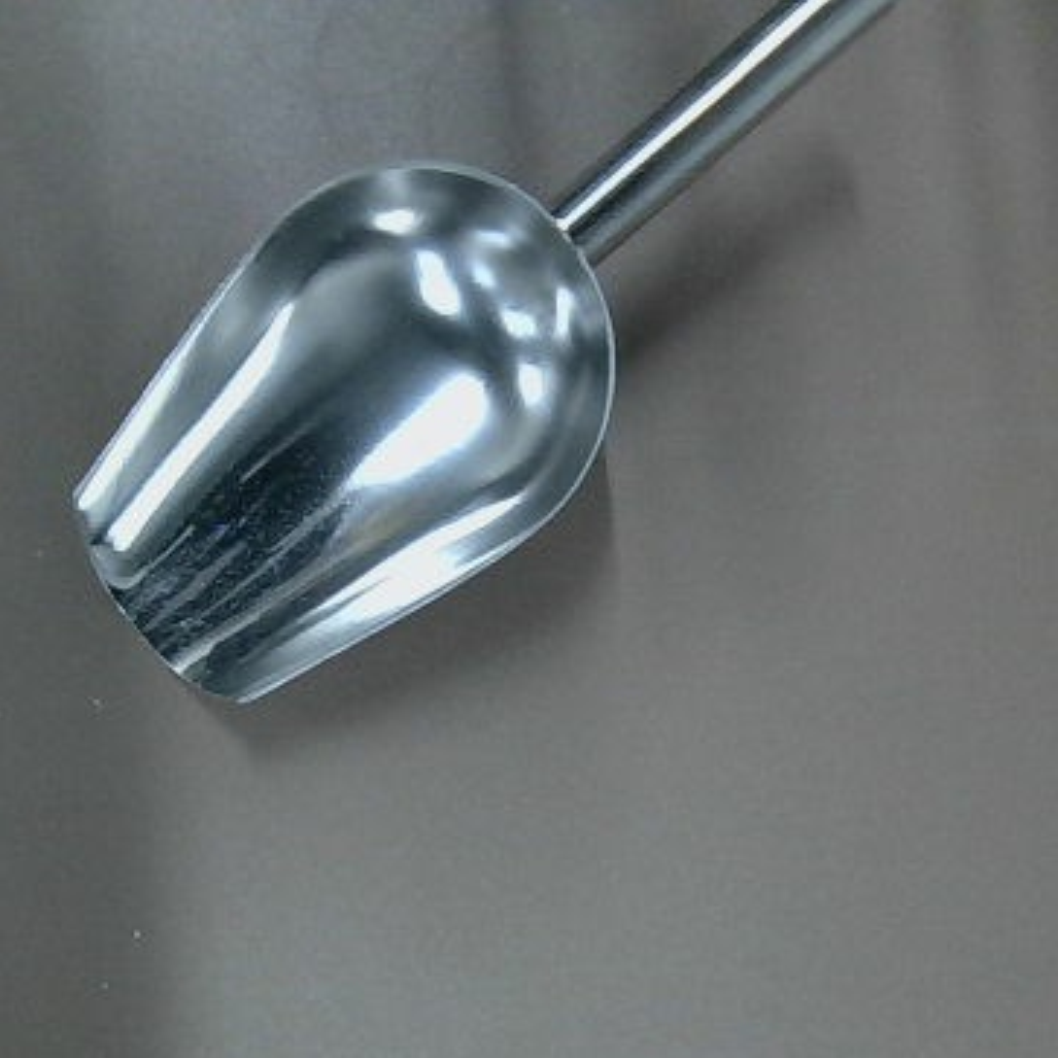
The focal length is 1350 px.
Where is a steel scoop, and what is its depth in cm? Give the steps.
Location: (357, 435)
Endpoints: (370, 172), (611, 413)
Apparent size = √((611 − 370)² + (413 − 172)²) = 341 px
Physical size ≈ 8.1 cm
Distance from the camera = focal length × physical size ÷ apparent size = 1350 × 8.1 ÷ 341 = 32.1 cm
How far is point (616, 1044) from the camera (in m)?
0.36
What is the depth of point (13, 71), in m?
0.36
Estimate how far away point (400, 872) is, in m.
0.36
